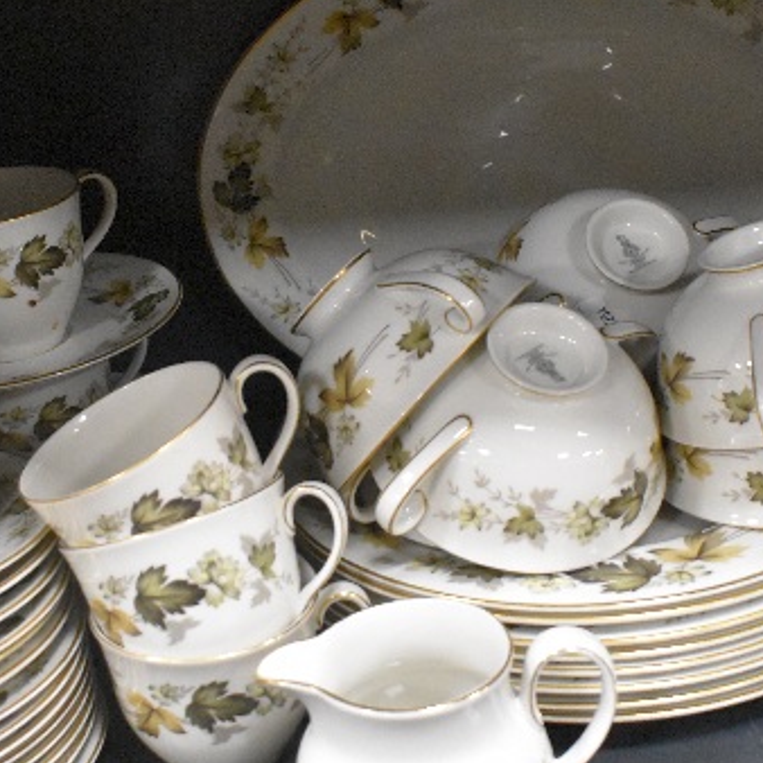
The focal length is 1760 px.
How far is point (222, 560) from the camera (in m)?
0.898
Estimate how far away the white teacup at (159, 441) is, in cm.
91.3
